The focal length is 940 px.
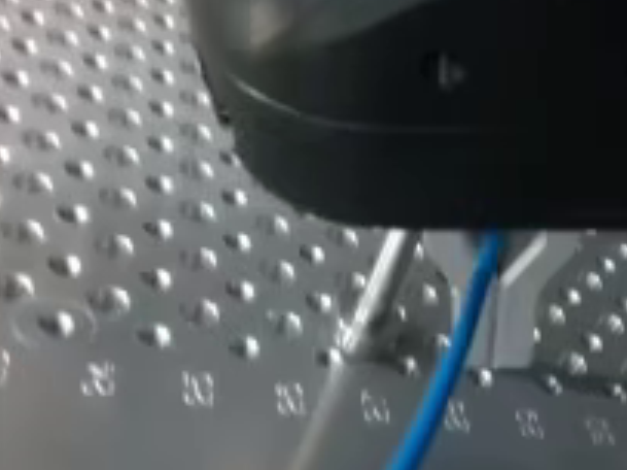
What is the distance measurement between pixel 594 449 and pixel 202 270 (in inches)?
4.17

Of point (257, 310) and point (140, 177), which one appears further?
point (140, 177)

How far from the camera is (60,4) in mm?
325

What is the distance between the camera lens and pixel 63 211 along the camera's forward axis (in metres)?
0.239

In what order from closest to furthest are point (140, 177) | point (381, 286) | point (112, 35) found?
point (381, 286)
point (140, 177)
point (112, 35)

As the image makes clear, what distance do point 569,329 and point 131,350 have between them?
4.81 inches

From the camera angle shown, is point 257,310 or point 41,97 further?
point 41,97

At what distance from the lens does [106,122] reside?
27.6 centimetres

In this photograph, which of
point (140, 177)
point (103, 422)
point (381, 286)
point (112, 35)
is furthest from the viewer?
point (112, 35)

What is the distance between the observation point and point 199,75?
1.031 ft

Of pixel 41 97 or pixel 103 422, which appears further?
pixel 41 97

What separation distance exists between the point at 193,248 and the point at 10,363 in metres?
0.059

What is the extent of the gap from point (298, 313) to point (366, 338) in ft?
0.060

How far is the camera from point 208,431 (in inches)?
7.58

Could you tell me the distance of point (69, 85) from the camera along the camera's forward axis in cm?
28.5

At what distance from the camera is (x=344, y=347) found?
224mm

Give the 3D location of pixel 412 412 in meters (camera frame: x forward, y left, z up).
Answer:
(0.212, -0.022, -0.041)

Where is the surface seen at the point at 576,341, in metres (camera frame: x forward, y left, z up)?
(0.253, -0.072, -0.029)

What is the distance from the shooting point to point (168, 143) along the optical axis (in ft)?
0.908

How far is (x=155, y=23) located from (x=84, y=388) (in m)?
0.179

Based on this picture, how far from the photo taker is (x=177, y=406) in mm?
196

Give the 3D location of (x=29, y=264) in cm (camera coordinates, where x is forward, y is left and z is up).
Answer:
(21.9, 6.3, -0.7)

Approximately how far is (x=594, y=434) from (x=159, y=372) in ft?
0.347
